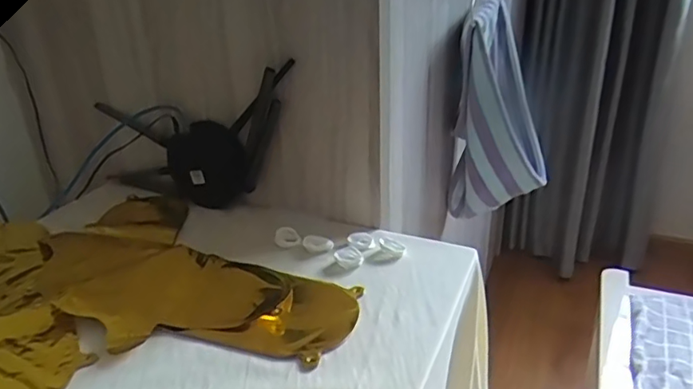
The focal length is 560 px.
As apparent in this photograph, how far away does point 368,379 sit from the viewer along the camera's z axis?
47.0 centimetres

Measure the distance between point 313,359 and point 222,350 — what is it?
86 millimetres

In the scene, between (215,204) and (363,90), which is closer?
(363,90)

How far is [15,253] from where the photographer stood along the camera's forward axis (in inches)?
26.00

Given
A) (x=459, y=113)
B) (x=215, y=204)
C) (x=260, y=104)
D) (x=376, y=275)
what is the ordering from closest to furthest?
(x=376, y=275), (x=260, y=104), (x=215, y=204), (x=459, y=113)

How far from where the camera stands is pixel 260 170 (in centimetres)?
72.4

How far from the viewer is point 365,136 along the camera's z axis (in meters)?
0.654

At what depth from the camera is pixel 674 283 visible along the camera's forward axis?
94.70 inches

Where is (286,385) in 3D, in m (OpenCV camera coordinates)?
(-0.050, 0.159, 0.464)

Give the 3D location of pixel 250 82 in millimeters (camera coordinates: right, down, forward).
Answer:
(-117, -137, 680)

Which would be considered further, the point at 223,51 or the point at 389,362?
the point at 223,51

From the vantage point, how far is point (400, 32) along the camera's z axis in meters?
0.657

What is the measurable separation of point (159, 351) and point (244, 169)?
0.287 m

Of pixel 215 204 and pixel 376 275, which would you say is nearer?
pixel 376 275

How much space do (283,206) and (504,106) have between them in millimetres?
395

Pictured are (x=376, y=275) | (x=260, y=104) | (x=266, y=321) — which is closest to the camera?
(x=266, y=321)

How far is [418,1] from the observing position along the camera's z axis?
0.714 m

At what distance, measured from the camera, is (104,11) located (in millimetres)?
727

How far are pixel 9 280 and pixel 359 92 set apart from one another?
1.449 ft

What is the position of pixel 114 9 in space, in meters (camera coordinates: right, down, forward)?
(-0.299, -0.238, 0.719)

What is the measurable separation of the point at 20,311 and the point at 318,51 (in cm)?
40.9

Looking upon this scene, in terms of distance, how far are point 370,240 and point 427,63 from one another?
0.291 metres

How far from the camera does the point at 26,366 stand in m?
0.489
